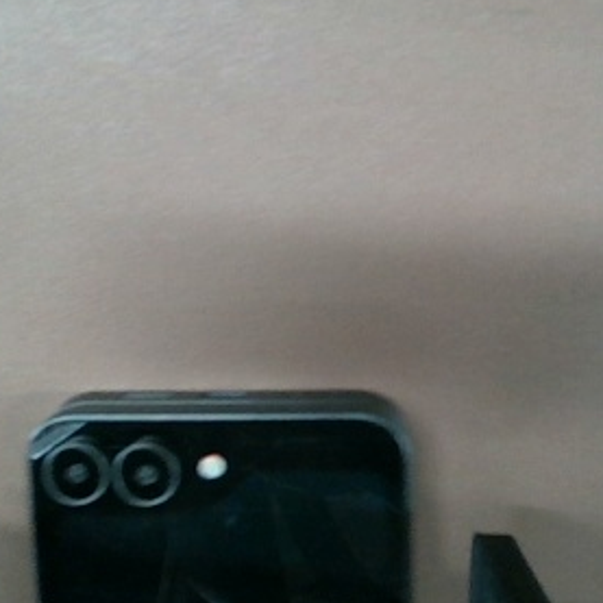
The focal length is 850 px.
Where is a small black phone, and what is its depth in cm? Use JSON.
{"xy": [225, 532], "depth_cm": 15.6}
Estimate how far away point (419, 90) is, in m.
0.158
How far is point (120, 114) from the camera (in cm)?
16.3
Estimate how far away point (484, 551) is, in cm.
13.9
